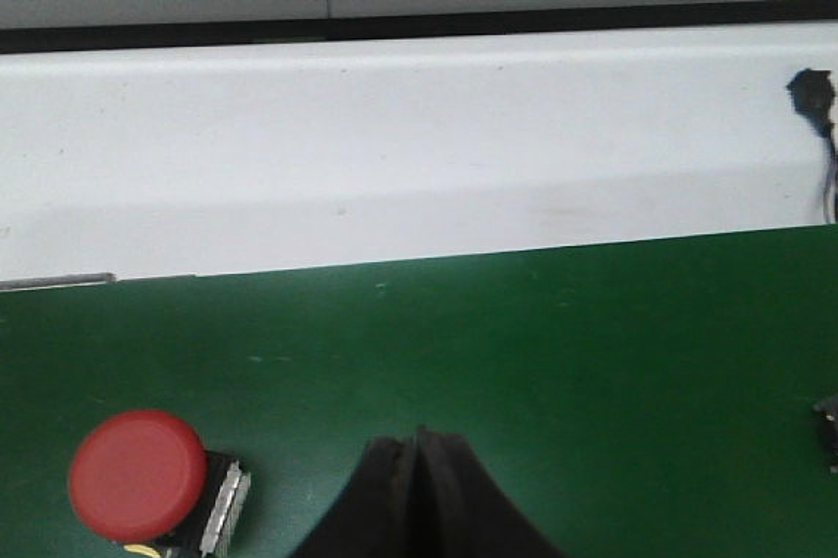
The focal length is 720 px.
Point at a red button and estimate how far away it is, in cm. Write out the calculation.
Position in the image: (138, 467)
Edges: (71, 475), (204, 475)
Span in the image = 204 − 71 = 133 px
Physical span ≈ 4.0 cm
Depth = focal length × physical span ÷ span in the image = 720 × 4.0 ÷ 133 = 21.7 cm
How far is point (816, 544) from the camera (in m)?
0.280
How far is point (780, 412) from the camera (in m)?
0.298
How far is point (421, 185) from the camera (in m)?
0.407
